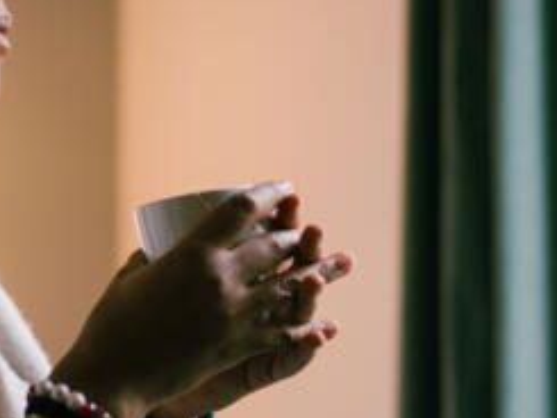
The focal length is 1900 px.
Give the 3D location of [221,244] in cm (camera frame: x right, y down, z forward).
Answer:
(-3, 2, 103)

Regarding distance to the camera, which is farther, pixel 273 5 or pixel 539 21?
pixel 273 5

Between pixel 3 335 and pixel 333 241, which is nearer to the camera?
pixel 3 335

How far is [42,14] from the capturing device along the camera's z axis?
3.22m

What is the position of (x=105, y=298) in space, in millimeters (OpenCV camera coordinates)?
(-93, 48, 1020)

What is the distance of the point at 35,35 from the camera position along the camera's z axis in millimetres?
3212

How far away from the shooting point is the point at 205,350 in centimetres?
100

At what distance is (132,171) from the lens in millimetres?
3266

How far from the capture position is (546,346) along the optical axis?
221 centimetres

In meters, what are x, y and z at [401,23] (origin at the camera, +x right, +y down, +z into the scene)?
(0.17, -0.26, 2.65)

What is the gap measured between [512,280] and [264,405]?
2.74 ft

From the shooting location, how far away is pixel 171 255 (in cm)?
103

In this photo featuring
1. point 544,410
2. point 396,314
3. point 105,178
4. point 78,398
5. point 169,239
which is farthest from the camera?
point 105,178

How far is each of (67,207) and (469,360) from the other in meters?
1.18

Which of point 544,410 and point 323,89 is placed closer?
point 544,410

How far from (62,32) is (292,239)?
87.6 inches

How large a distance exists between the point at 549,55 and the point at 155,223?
3.93ft

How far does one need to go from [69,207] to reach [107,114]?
19 centimetres

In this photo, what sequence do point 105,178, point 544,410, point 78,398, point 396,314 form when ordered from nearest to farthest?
point 78,398
point 544,410
point 396,314
point 105,178

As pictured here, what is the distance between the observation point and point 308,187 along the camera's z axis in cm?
282

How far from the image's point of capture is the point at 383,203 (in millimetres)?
2669

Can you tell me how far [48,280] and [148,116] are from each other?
33cm

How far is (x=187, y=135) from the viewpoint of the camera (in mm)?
3137
